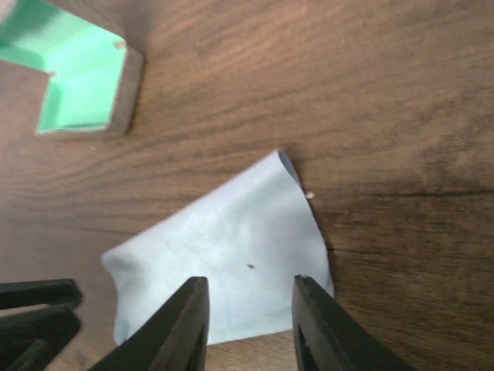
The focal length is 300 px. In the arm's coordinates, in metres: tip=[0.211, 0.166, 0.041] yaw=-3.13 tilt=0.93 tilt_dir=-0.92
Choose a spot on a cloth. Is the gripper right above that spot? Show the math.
Cloth: pixel (249, 236)
Spot straight below the gripper: (297, 289)
Gap right in the image ≈ -0.023 m
Gap up in the image ≈ 0.022 m
Image right, in the arm's axes = (cos(yaw), sin(yaw)) = (cos(-3.13), sin(-3.13)) = (-1.000, -0.012)
Image up, in the arm's axes = (-sin(yaw), cos(yaw)) = (0.012, -1.000)
Move = gap right · image right + gap up · image up = -0.023 · (-1.000, -0.012) + 0.022 · (0.012, -1.000) = (0.023, -0.022) m
Target = tip + move = (0.211, 0.166) + (0.023, -0.022) = (0.234, 0.144) m
Length of the move = √(0.023² + (-0.022)²) = 0.032 m
Lined up (within 0.02 m)? 0.032 ≥ 0.02, so no
